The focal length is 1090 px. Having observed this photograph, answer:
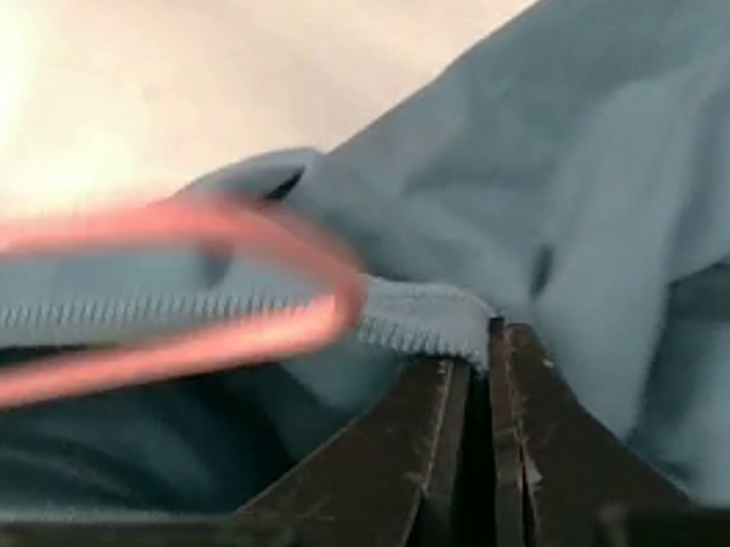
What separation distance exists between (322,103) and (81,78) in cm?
16.1

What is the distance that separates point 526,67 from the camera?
376 millimetres

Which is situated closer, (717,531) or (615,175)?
(717,531)

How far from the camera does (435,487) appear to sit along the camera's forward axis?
3.66 inches

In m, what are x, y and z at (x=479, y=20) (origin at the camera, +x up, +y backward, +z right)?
(0.098, -0.417, 0.045)

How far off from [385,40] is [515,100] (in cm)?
8.5

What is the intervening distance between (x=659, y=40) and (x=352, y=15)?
0.514ft

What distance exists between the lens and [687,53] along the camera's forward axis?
1.086 feet

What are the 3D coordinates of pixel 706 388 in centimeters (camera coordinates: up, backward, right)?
(-3.2, -30.0, 9.6)

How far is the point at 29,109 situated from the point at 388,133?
252 millimetres

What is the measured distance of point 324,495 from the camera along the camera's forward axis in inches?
3.50

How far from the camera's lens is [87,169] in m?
0.541

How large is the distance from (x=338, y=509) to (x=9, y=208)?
0.520 metres

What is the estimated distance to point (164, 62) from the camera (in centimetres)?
52.2

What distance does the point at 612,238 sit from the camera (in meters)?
0.301

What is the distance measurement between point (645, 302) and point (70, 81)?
0.369m

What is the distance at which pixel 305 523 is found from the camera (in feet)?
0.274

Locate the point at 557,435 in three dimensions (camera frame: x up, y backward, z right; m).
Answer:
(-0.015, -0.101, 0.018)

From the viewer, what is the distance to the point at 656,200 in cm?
29.2
